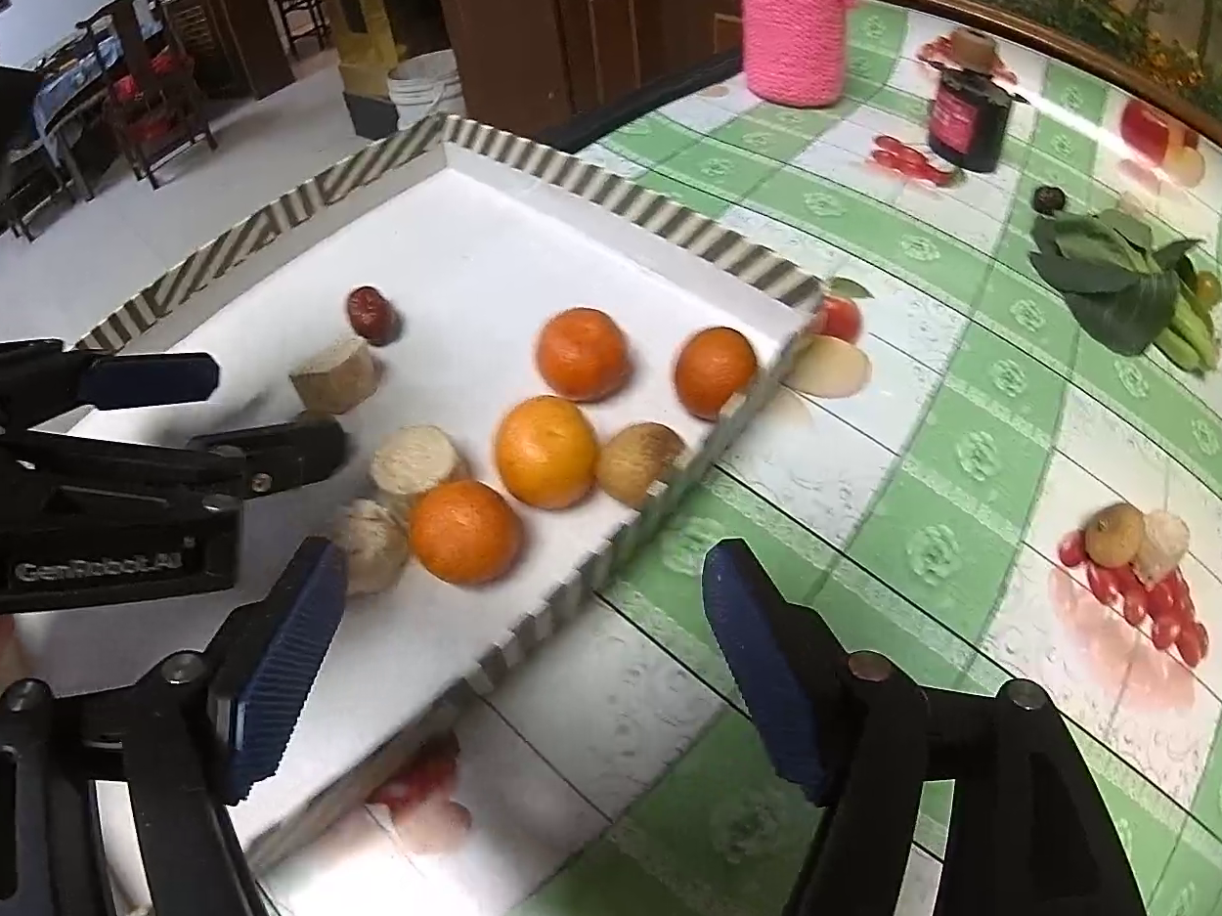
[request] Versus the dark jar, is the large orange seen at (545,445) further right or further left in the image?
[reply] Left
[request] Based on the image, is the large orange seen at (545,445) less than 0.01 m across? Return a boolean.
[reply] False
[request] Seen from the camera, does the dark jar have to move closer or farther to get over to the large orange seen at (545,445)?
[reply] Closer
